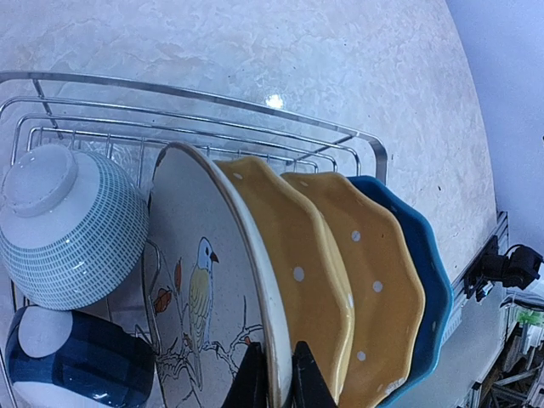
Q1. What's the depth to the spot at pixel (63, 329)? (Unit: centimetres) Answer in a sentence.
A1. It's roughly 13.3 centimeters from the lens.

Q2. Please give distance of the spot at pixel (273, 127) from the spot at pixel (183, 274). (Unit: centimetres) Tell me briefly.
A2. Roughly 20.5 centimeters in a straight line.

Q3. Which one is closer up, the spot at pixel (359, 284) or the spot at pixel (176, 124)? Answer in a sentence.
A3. The spot at pixel (359, 284) is closest.

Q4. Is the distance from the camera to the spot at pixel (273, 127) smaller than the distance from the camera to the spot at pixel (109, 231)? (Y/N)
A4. N.

